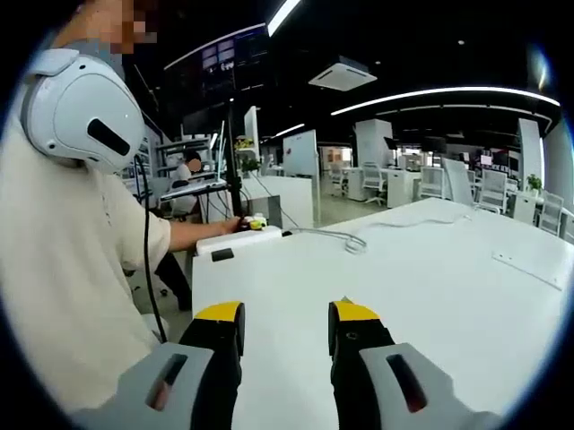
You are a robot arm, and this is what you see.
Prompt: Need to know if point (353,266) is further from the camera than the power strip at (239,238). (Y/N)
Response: N

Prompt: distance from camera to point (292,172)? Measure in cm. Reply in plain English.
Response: Estimated at 285.0 cm.

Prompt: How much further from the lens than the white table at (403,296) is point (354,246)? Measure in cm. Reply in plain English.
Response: 17.7 cm.

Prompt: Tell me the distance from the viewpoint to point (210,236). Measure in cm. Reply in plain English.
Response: 52.2 cm.

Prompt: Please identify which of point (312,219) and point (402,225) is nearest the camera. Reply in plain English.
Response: It looks like point (402,225) is nearer.

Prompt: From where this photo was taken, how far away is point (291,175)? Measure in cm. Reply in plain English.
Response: The depth is 291.0 cm.

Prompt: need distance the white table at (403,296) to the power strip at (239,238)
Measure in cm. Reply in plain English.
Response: It's about 38.1 cm.

